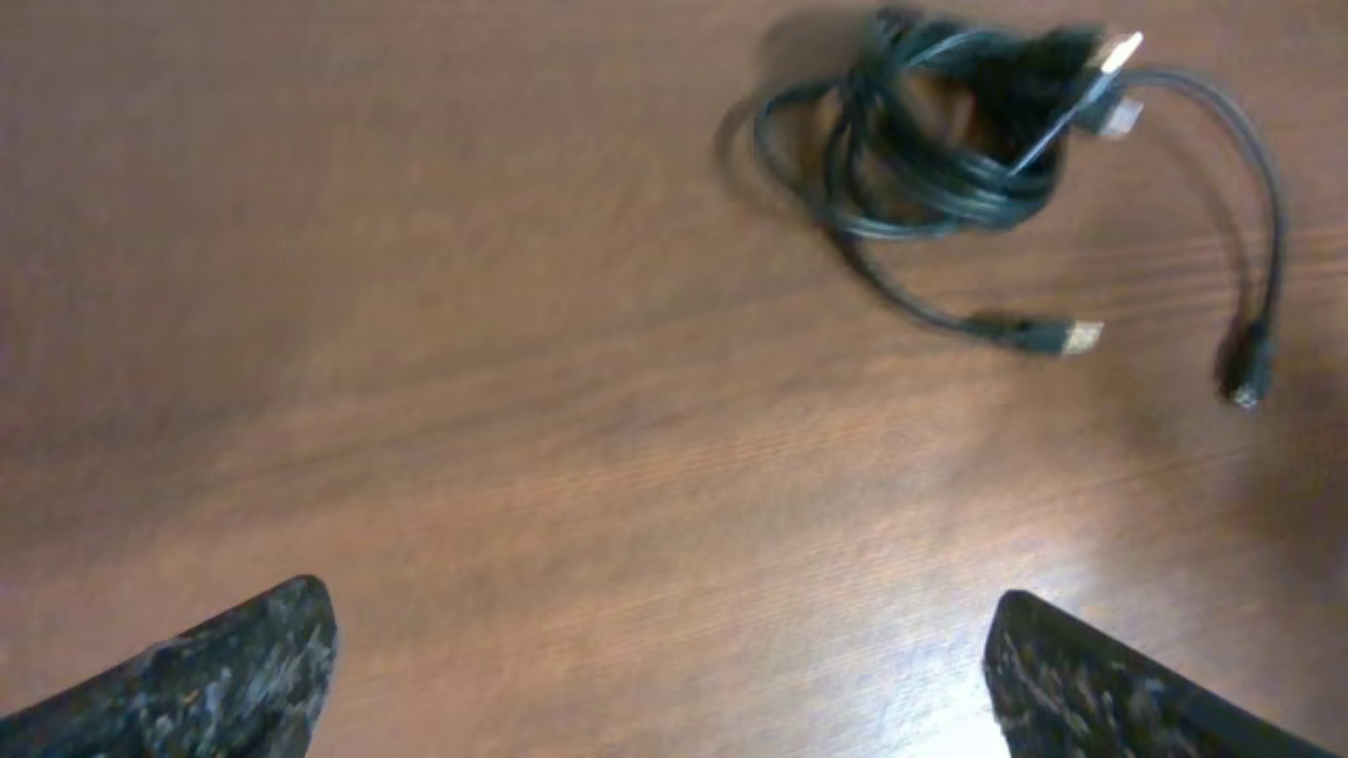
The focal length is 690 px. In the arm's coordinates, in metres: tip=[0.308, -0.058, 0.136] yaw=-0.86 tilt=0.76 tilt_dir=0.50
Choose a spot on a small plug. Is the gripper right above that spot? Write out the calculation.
Small plug: at (1247, 365)
Spot straight below the gripper: (587, 594)
Offset right in the image ≈ 0.311 m
Offset up in the image ≈ 0.105 m
Image right, in the arm's axes = (cos(yaw), sin(yaw)) = (cos(-0.86), sin(-0.86)) = (0.652, -0.758)
Image up, in the arm's axes = (-sin(yaw), cos(yaw)) = (0.758, 0.652)
Move = offset right × image right + offset up × image up = 0.311 × (0.652, -0.758) + 0.105 × (0.758, 0.652) = (0.282, -0.167) m
Goal = tip + move = (0.308, -0.058) + (0.282, -0.167) = (0.590, -0.225) m
Length of the move = √(0.282² + (-0.167)²) = 0.328 m
Lined up (within 0.02 m)? 0.328 ≥ 0.02, so no
